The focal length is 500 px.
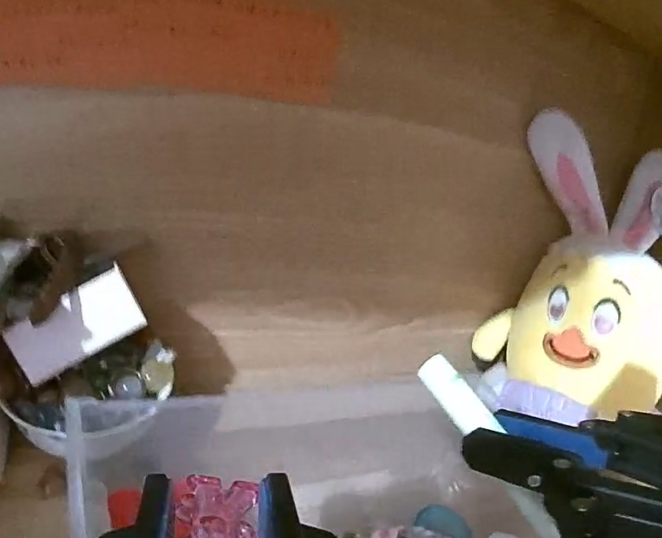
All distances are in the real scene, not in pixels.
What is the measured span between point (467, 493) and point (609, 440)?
155mm

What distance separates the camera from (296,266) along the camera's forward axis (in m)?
0.353

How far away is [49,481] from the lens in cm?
23.6

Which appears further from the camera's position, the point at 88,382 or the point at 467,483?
the point at 467,483

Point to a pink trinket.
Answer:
(214, 517)

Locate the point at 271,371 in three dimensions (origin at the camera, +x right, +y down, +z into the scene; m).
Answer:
(-0.046, 0.080, 0.382)

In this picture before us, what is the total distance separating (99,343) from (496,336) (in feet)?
1.095

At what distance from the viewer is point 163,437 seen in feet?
0.760

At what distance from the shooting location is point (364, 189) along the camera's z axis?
0.347m

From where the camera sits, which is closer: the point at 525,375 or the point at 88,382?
the point at 88,382

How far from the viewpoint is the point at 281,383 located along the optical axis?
0.389 m

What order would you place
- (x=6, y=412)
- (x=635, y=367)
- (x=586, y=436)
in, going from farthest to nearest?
(x=635, y=367)
(x=6, y=412)
(x=586, y=436)

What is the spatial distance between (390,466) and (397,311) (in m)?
0.130

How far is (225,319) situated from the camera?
1.140 feet

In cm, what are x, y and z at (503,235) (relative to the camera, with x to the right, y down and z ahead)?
(14.9, -3.3, 41.4)

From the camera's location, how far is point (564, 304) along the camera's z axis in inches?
14.09

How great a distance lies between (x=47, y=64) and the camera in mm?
233

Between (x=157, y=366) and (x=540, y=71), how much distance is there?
14.15 inches

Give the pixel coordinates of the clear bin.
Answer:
[76, 457]
